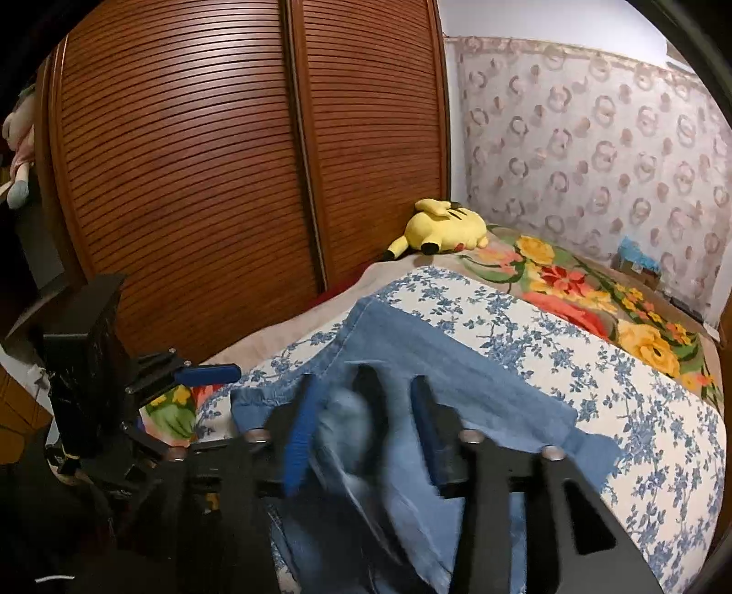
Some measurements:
z offset the point at 400,243 from the point at 584,339: 0.755 metres
lens-to-point at 607,289 distance: 0.883 metres
the point at 400,243 to the point at 151,320 straight line: 0.908 metres
the point at 151,320 distance to camera: 0.614 metres
distance to the point at 435,139 minus distance to the point at 252,329: 0.197 metres
